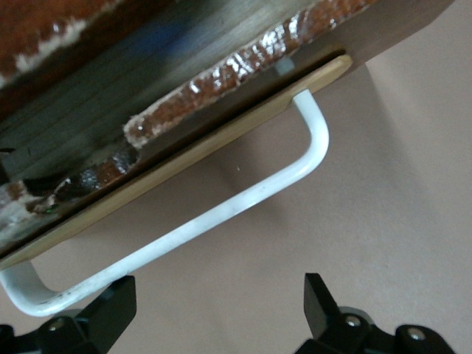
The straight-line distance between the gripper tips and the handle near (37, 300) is 9.1 cm.
